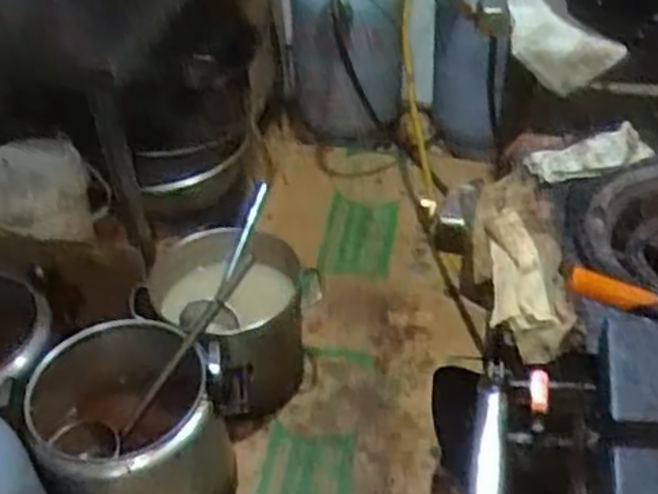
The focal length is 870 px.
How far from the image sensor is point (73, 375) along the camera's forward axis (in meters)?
1.66

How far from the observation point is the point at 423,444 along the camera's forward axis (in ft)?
5.85

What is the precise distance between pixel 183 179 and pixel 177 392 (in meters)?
0.53

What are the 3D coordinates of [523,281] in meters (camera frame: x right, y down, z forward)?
(0.268, 0.048, 1.197)

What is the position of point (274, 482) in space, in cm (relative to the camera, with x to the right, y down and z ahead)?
(-11.1, 48.1, 178.0)

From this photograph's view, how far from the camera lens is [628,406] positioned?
35.53 inches

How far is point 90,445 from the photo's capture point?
1.61 meters

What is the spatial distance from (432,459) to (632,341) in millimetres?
868

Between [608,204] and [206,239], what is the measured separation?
0.90 metres

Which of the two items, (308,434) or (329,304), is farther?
(329,304)

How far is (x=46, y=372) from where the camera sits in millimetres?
1673

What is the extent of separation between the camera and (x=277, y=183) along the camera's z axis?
2.57 m

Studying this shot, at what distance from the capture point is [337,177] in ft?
8.38

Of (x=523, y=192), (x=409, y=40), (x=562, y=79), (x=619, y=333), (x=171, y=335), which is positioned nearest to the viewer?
(x=619, y=333)

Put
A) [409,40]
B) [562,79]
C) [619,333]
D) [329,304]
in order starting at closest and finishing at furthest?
1. [619,333]
2. [562,79]
3. [329,304]
4. [409,40]

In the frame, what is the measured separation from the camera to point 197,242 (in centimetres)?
188.6

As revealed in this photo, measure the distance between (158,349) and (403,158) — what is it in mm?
1198

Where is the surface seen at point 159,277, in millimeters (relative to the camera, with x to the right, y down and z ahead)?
(-351, 63, 1808)

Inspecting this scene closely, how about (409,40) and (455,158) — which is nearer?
(409,40)

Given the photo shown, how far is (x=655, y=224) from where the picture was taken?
1328 millimetres

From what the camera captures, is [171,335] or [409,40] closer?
[171,335]

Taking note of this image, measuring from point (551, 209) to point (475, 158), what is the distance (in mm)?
1354

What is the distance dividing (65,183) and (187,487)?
747 mm
